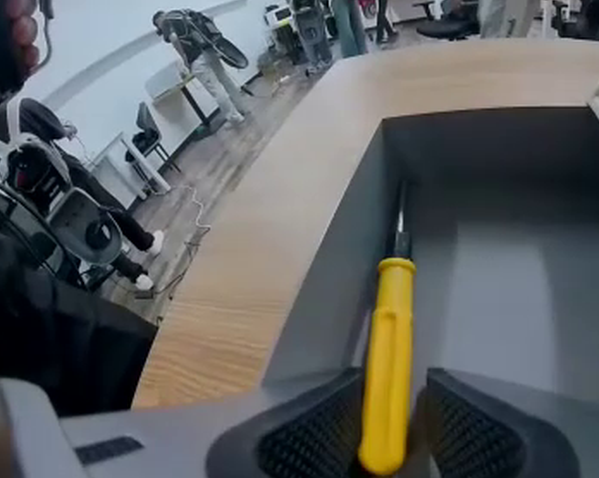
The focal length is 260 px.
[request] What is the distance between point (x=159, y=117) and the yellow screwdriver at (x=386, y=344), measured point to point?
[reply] About 371.4 cm.
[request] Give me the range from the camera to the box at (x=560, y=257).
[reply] About 8.7 cm.
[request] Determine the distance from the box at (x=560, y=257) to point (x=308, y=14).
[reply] About 410.5 cm.
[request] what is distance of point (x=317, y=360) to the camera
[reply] About 11.7 cm.
